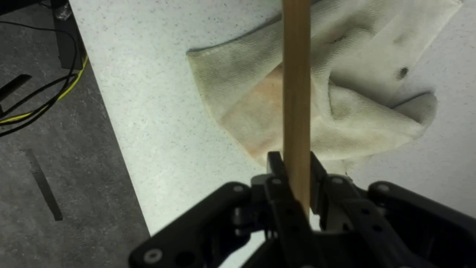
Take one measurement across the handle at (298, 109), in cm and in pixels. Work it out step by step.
Actual size ≈ 1.4 cm
Edge pixels: (283, 109), (310, 109)
Apparent size = 310 − 283 = 27 px
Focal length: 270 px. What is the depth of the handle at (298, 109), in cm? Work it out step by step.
Distance = focal length × actual size ÷ apparent size = 270 × 1.4 ÷ 27 = 14.0 cm
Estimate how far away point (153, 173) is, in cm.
33.6
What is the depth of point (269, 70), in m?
0.26
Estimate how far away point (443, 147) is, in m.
0.40
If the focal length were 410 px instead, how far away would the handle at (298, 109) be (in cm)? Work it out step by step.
Distance = focal length × actual size ÷ apparent size = 410 × 1.4 ÷ 27 = 21.3 cm
